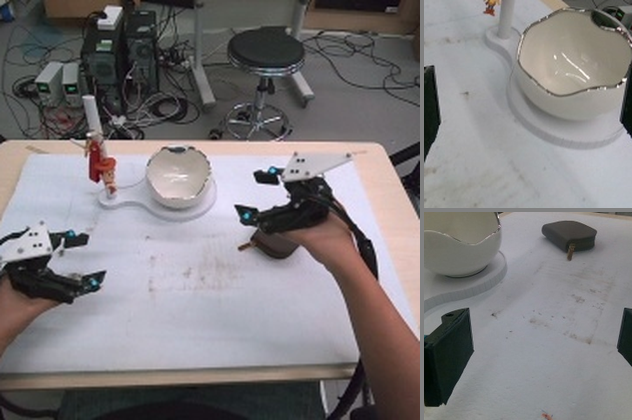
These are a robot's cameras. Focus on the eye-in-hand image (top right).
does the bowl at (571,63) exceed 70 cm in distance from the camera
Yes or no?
no

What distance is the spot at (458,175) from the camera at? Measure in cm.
27.1 cm

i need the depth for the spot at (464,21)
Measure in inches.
18.1 in

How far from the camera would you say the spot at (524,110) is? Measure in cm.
32.7 cm

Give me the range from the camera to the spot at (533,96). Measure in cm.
29.6 cm

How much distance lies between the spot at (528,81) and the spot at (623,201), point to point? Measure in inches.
6.2 in

